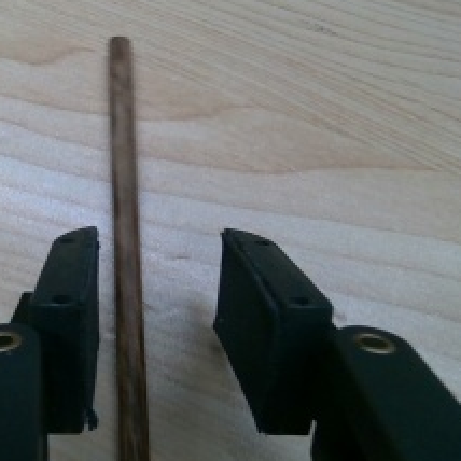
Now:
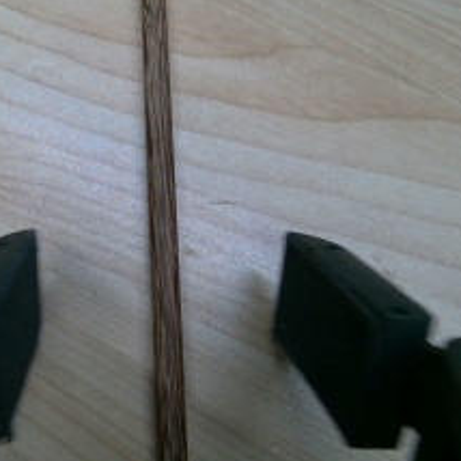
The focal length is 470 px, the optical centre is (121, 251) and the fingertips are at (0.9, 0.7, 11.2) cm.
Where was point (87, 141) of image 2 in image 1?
[43, 205]
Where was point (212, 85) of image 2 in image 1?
[161, 145]
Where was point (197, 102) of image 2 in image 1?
[147, 162]
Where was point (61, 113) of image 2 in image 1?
[18, 180]
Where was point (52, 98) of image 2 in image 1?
[9, 166]
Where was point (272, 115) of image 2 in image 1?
[219, 171]
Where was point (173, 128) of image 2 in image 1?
[136, 188]
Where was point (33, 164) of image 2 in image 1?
out of view
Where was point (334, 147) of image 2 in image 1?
[279, 198]
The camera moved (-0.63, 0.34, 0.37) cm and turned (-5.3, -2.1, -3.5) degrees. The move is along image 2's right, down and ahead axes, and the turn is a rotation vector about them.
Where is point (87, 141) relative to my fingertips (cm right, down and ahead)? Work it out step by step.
Match in image 1: (43, 205)
Lens distortion: small
Corrected for the turn = (43, 205) rotated by (5.3, 2.1, 3.5) degrees = (64, 157)
Shift in x = 64 - 87 = -23 px
Pixels from centre = 64 - 121 = -57 px
Depth = (focal length × move right - pixels from centre × move ahead) / shift = (470 × (-0.63) - (-57) × 0.37) / (-23) = (-296.1 - (-21.09)) / (-23) = -275.01 / (-23) = 12.0 cm
Right of the camera = (x - centre x) × depth / focal length = (87 - 121) × 12.0 / 470 = -0.9 cm
Down from the camera = (y - centre y) × depth / focal length = (141 - 251) × 12.0 / 470 = -2.8 cm
Offset = (right, down, depth) - fingertips = (-0.9, -2.8, 12.0) - (0.9, 0.7, 11.2) = (-1.8, -3.5, 0.8) cm
Would closing now pinch that exact spot? no
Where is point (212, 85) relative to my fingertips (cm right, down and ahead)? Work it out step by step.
Match in image 1: (161, 145)
Lens distortion: small
Corrected for the turn = (161, 145) rotated by (5.3, 2.1, 3.5) degrees = (188, 101)
Shift in x = 188 - 212 = -24 px
Pixels from centre = 188 - 121 = 67 px
Depth = (focal length × move right - pixels from centre × move ahead) / shift = (470 × (-0.63) - 67 × 0.37) / (-24) = (-296.1 - 24.79) / (-24) = -320.89 / (-24) = 13.4 cm
Right of the camera = (x - centre x) × depth / focal length = (212 - 121) × 13.4 / 470 = 2.6 cm
Down from the camera = (y - centre y) × depth / focal length = (85 - 251) × 13.4 / 470 = -4.7 cm
Offset = (right, down, depth) - fingertips = (2.6, -4.7, 13.4) - (0.9, 0.7, 11.2) = (1.7, -5.4, 2.2) cm
Would closing now pinch that exact spot? no
